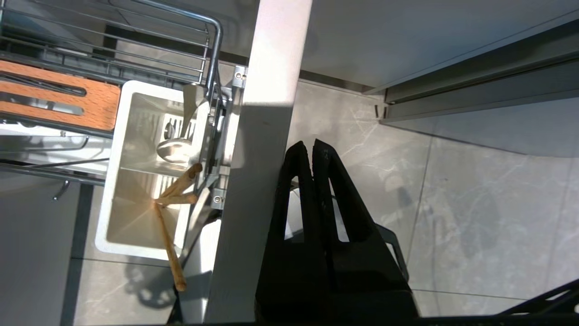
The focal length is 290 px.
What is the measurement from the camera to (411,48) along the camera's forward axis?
19.99 inches

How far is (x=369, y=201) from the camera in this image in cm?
101.1

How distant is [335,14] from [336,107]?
47.9 centimetres

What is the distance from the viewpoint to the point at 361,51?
1.857ft

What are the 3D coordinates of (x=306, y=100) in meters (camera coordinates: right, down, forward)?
(0.056, -0.198, 0.889)

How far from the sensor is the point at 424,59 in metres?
0.54

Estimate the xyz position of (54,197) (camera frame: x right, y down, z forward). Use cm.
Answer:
(-47.2, 6.2, 59.6)

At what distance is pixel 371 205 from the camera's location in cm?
101.6

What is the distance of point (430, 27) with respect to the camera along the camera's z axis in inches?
17.00

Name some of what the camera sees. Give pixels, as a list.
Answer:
- pull-out dish rack [171, 27]
- metal spoon [174, 146]

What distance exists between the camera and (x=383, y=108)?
0.93m

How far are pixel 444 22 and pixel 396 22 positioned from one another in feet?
0.21

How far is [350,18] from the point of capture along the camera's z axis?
44.4 centimetres
